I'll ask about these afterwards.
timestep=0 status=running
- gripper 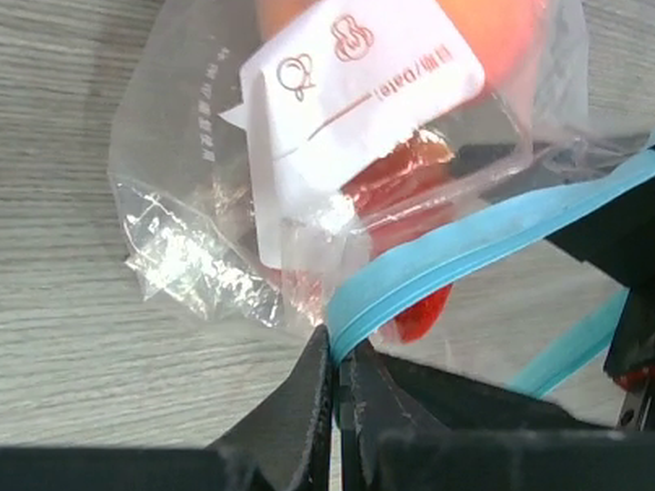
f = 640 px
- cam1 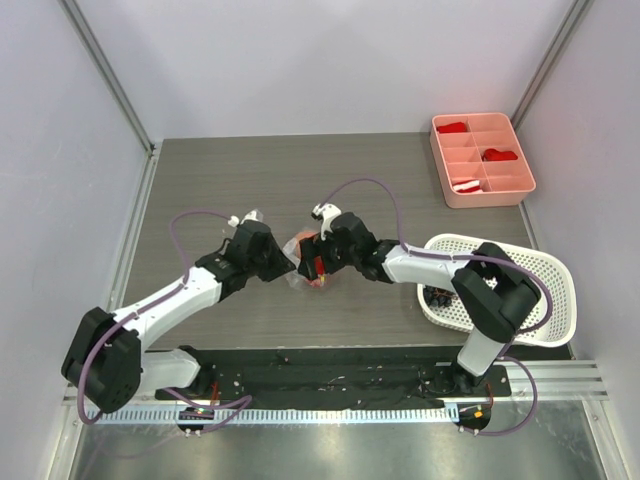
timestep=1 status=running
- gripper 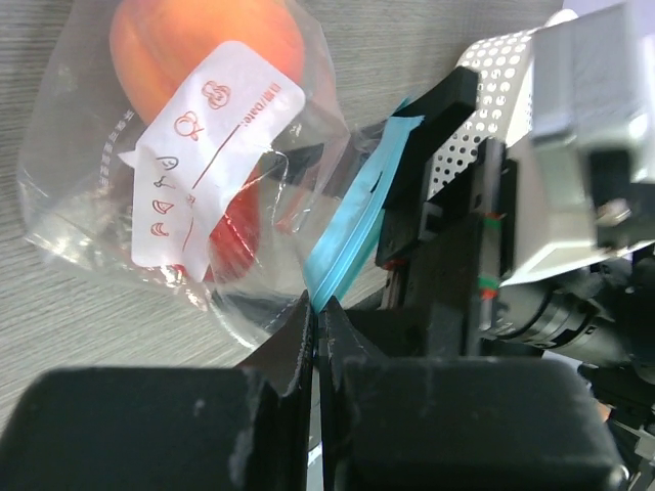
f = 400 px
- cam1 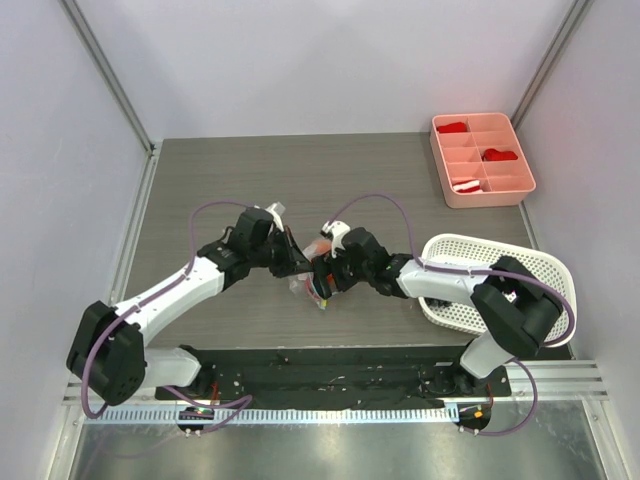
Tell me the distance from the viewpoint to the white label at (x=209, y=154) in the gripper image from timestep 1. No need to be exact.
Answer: 14 cm
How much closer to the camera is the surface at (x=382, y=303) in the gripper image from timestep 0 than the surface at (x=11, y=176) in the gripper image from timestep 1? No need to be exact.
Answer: 5 cm
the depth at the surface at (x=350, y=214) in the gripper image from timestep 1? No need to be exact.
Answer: 14 cm
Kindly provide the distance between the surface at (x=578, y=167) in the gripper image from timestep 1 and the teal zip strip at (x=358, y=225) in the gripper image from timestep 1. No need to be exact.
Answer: 6 cm
